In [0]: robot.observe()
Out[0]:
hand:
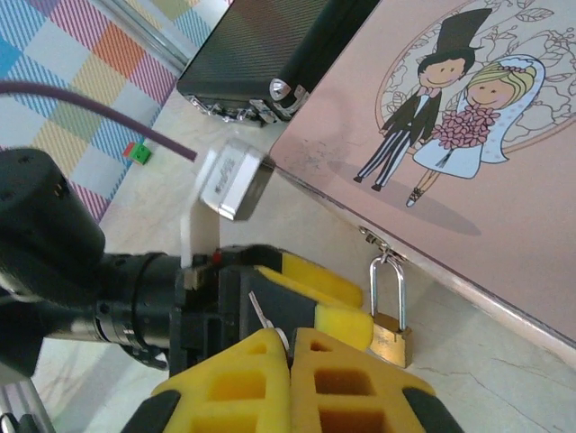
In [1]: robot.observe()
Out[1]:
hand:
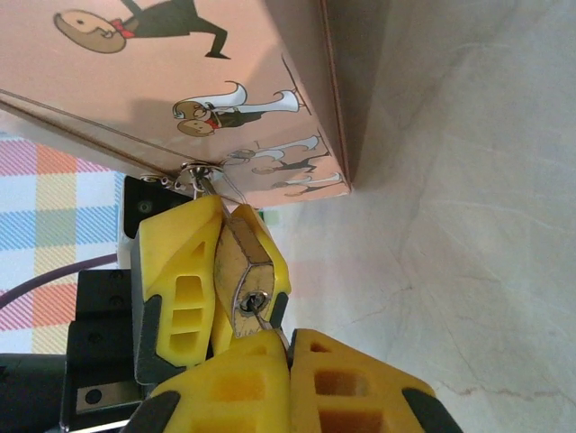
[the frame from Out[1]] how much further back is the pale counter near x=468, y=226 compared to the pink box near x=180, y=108 about 0.04 m
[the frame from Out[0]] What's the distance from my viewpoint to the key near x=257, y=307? about 0.15 m
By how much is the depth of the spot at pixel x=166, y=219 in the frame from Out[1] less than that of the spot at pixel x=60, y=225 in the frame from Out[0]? 0.04 m
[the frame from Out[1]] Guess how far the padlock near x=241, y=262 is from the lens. about 0.11 m
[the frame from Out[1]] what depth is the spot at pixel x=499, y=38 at about 0.12 m
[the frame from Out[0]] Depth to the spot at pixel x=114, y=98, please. about 0.79 m
